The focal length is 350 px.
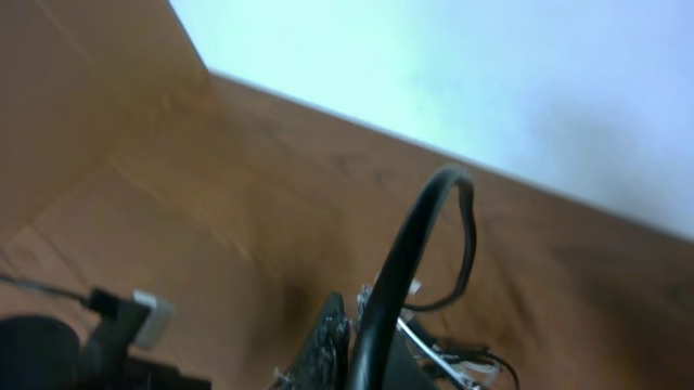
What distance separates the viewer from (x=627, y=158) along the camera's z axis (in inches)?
17.82

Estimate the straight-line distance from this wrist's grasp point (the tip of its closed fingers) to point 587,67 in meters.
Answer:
0.45

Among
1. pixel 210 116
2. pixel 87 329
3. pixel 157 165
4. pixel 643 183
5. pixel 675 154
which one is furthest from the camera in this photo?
pixel 210 116

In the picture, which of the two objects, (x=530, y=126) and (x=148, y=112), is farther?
(x=148, y=112)

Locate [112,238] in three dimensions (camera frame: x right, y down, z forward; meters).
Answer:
(-0.464, 0.091, 0.699)

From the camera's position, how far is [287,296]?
564 millimetres

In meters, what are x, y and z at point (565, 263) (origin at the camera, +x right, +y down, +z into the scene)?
(0.326, 0.103, 0.513)

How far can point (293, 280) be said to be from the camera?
1.898 feet

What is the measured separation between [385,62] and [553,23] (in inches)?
9.78

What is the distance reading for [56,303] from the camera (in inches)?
24.86

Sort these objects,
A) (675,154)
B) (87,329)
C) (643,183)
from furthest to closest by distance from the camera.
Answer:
(87,329) > (643,183) > (675,154)

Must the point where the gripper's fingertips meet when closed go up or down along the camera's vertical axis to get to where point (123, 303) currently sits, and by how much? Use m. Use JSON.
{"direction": "down", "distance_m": 0.066}

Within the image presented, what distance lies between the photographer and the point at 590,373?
1.420 feet

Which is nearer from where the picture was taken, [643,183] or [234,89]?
[643,183]

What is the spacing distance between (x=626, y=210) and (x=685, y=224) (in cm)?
6.6

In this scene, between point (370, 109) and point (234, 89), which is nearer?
point (370, 109)

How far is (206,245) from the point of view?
0.65 meters

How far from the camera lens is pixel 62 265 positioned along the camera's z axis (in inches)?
26.77

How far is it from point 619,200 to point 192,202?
0.74 metres

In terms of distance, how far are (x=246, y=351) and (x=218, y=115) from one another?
0.58 meters

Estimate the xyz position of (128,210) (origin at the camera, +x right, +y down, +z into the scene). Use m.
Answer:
(-0.454, 0.036, 0.737)

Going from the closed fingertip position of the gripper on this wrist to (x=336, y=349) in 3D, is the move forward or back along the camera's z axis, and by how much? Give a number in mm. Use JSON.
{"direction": "back", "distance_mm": 31}

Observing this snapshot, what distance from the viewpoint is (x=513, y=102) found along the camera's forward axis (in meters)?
0.49

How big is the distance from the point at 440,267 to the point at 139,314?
407mm

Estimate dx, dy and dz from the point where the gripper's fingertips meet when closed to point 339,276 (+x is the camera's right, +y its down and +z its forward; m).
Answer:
(-0.006, 0.099, 0.472)

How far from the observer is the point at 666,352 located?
1.414ft

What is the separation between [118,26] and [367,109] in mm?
561
